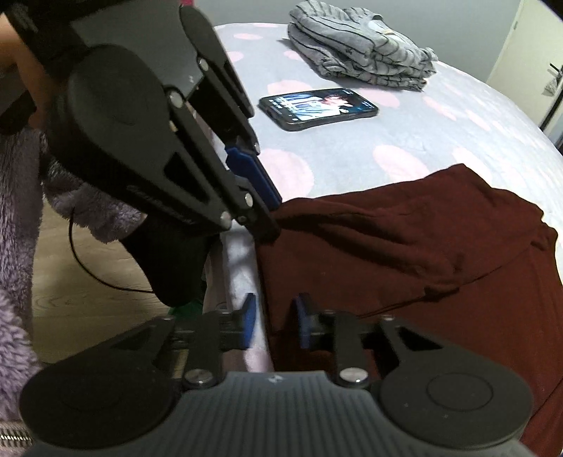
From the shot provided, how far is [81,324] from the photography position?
0.626 metres

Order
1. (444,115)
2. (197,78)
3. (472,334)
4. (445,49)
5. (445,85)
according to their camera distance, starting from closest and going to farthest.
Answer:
(197,78) < (472,334) < (444,115) < (445,85) < (445,49)

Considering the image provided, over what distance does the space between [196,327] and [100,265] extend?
0.794 m

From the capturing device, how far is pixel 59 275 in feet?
2.281

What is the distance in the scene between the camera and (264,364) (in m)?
0.136

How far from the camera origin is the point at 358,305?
0.517 ft

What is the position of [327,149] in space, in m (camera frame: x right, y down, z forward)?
(0.051, -0.091, 0.260)

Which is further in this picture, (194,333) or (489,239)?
(489,239)

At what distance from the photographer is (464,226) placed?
213mm

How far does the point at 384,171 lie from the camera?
253 mm

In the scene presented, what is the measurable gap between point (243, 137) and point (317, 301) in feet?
0.367

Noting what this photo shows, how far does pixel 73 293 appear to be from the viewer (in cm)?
67.2

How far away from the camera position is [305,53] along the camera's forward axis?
15.76 inches

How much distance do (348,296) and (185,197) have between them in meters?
0.117

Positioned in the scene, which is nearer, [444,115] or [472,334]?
[472,334]

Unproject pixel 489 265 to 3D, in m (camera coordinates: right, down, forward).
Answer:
(0.200, 0.027, 0.189)

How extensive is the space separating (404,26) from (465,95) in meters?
1.170

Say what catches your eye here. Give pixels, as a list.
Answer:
- fuzzy purple fabric (18, 316)
